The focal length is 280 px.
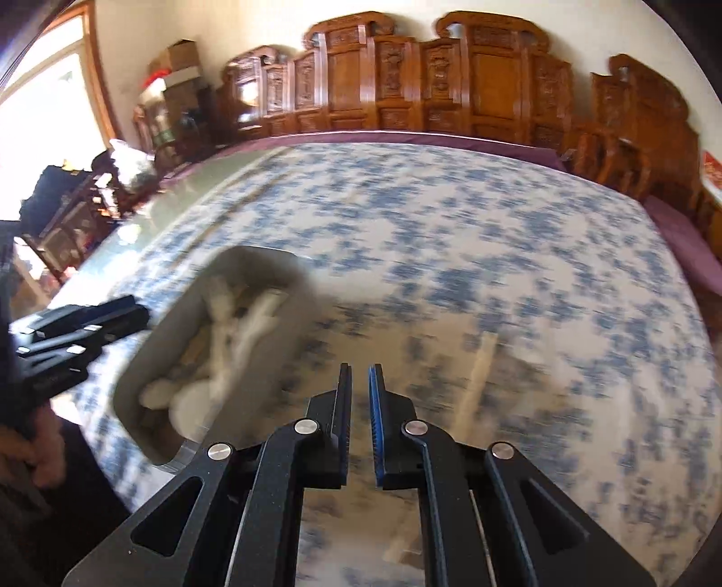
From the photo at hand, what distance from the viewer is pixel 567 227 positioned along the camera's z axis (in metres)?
0.314

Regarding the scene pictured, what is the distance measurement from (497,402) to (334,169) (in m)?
0.506

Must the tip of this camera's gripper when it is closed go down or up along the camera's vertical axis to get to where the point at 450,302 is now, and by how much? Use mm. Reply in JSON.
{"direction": "up", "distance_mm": 39}

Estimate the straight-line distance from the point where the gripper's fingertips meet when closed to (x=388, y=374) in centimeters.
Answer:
8.7

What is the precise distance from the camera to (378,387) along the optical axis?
0.336 ft

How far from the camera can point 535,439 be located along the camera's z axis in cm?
15.6

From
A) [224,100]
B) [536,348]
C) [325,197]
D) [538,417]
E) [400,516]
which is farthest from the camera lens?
[224,100]

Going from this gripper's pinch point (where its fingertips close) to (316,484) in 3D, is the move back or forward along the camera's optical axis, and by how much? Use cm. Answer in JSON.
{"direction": "back", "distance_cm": 6.4}

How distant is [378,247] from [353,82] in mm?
1255

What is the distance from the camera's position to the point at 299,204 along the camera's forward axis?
1.388 ft

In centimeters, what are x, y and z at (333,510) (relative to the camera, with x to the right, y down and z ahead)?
(-1.7, 13.5, 14.7)

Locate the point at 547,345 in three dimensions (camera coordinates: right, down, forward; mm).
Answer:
(168, 36, 205)

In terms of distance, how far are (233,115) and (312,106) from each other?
0.676 metres

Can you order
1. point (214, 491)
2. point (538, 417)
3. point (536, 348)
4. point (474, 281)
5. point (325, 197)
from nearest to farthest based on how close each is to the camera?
point (214, 491)
point (538, 417)
point (536, 348)
point (474, 281)
point (325, 197)

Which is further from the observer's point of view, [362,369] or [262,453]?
[362,369]

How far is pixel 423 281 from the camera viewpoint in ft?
0.897

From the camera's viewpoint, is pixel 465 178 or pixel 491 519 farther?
pixel 465 178

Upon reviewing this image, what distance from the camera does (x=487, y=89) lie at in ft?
2.682

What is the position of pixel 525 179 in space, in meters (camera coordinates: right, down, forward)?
(0.318, -0.241, 0.424)

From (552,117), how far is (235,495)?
1.372 meters

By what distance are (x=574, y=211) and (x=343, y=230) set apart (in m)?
0.386

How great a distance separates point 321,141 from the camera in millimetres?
1105

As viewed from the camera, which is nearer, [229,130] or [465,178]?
[465,178]

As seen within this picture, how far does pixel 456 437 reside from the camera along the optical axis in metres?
0.171

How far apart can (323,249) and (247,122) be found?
5.518ft

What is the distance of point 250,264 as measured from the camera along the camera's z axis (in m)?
0.280

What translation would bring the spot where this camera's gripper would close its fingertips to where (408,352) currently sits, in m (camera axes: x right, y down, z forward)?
(0.039, 0.002, 0.094)
